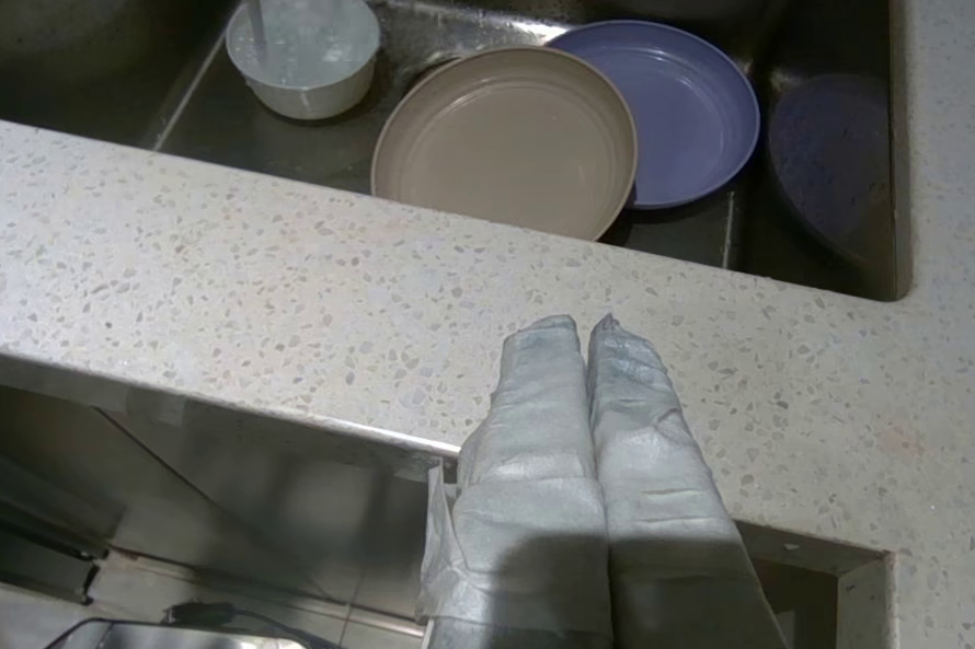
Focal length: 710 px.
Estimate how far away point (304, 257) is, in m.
0.261
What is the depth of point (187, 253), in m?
0.261
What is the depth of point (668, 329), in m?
0.254
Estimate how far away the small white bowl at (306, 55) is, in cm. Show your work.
True size ≈ 11.1 cm
Opposite edges: (228, 55), (375, 55)
Size in the image = 375 - 228 = 147 px
Depth = focal length × true size / size in the image = 710 × 11.1 / 147 = 53.6 cm
